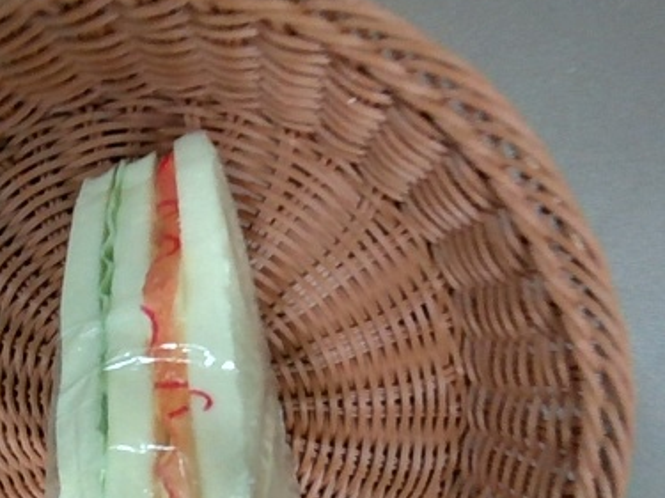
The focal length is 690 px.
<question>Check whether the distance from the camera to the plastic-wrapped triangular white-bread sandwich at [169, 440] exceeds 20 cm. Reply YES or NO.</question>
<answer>NO</answer>
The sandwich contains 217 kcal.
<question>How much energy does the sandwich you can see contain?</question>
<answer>217 kcal</answer>
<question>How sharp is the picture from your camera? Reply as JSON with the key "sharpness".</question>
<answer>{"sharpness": "slightly soft"}</answer>
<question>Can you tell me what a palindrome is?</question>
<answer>A palindrome is a word or phrase that reads the same forwards and backwards.</answer>
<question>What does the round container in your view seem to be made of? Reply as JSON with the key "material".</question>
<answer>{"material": "woven wicker"}</answer>
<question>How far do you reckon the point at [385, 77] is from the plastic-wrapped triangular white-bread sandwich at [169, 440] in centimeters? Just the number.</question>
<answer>10.9</answer>
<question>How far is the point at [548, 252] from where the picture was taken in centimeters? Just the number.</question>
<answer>19.7</answer>
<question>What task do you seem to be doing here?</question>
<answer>Picking or placing packaged food</answer>
